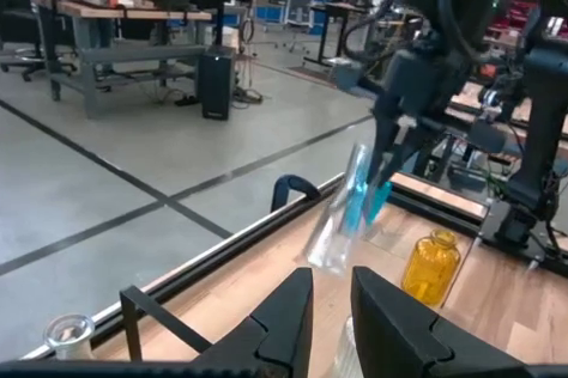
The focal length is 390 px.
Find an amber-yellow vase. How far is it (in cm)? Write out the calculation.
Location: (433, 264)
Edges: (411, 257), (453, 274)
Apparent size = √((453 − 411)² + (274 − 257)²) = 45 px
Real size ≈ 6.0 cm
Depth = focal length × real size / apparent size = 390 × 6.0 / 45 = 52.0 cm
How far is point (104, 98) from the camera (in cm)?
374.4
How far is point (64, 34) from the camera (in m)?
3.498
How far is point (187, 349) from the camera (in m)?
0.463
